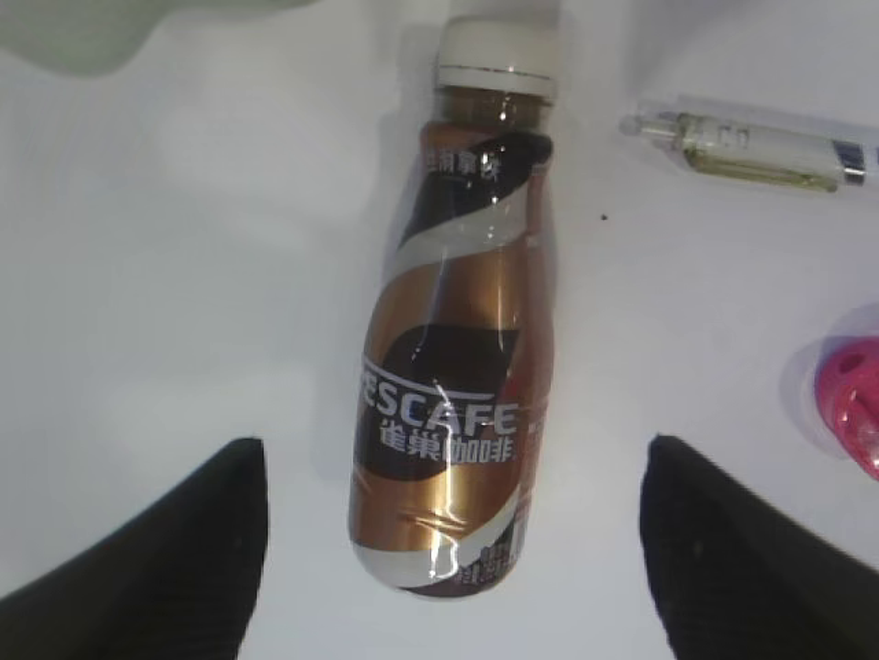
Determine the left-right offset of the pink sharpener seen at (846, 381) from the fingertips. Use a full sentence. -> Lining my fingers up with the pink sharpener seen at (846, 381) takes a sideways move of 0.119m to the right.
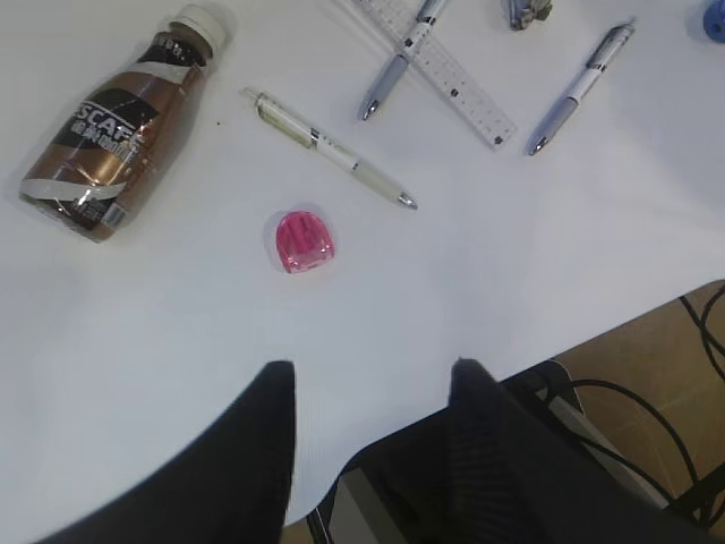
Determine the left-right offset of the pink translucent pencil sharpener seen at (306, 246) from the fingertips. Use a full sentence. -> Lining my fingers up with the pink translucent pencil sharpener seen at (306, 246) takes a sideways move of 0.043m to the left.
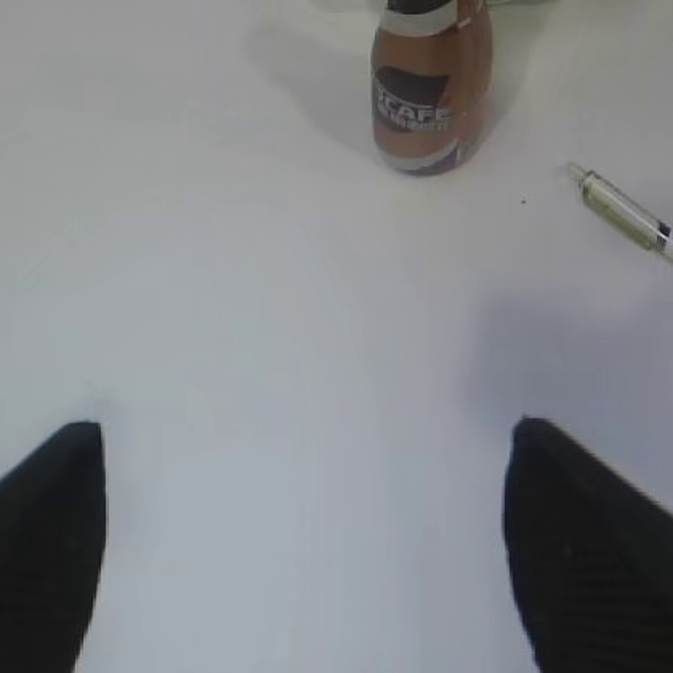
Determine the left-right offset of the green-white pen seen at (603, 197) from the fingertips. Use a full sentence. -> Lining my fingers up with the green-white pen seen at (603, 197) takes a sideways move of 0.158m to the right.
